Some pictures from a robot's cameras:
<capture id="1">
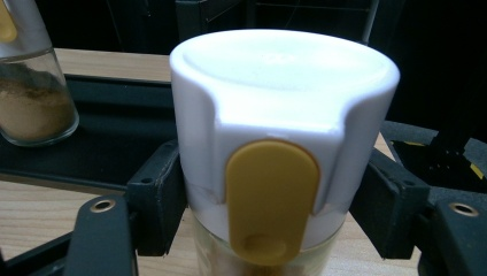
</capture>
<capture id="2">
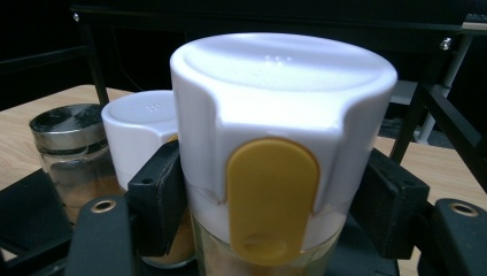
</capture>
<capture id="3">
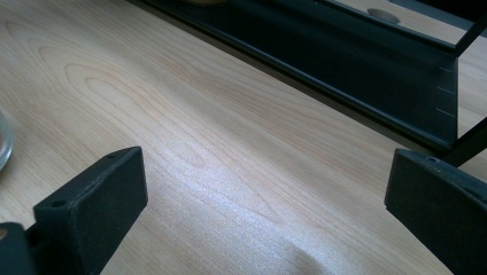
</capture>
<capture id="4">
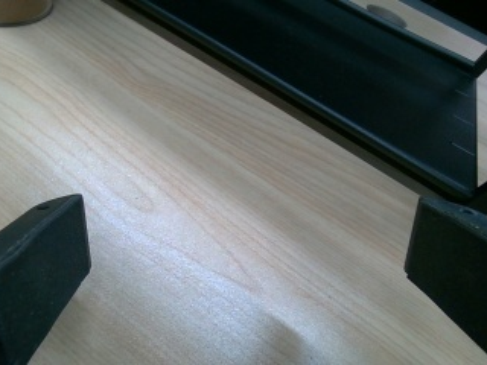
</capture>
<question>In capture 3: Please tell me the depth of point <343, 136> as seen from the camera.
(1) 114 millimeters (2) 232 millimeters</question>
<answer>(2)</answer>
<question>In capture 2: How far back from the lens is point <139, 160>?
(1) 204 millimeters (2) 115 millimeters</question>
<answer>(2)</answer>
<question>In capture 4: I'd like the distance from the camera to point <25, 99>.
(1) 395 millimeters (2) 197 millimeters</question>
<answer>(2)</answer>
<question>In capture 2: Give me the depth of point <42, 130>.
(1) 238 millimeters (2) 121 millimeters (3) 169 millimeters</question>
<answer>(3)</answer>
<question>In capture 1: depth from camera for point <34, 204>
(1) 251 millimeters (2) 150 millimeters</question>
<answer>(2)</answer>
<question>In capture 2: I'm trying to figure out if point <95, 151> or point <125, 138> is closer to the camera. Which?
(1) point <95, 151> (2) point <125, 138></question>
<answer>(2)</answer>
